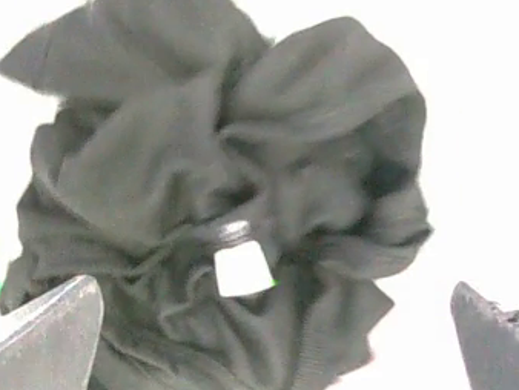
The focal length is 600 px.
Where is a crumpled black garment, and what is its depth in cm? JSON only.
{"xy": [218, 298], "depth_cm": 25.0}
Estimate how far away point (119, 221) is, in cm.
25.1
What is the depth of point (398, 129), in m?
0.282
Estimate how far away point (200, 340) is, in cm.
25.8
